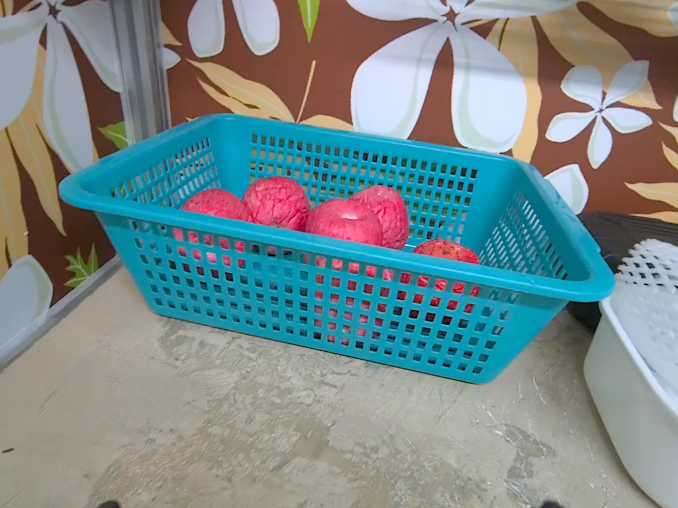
(1) The teal basket at <443, 318> width?
a: 17.0 centimetres b: 63.2 centimetres c: 32.8 centimetres
Solution: c
(2) The teal basket at <443, 318> — depth?
a: 27.5 centimetres b: 38.8 centimetres
Solution: a
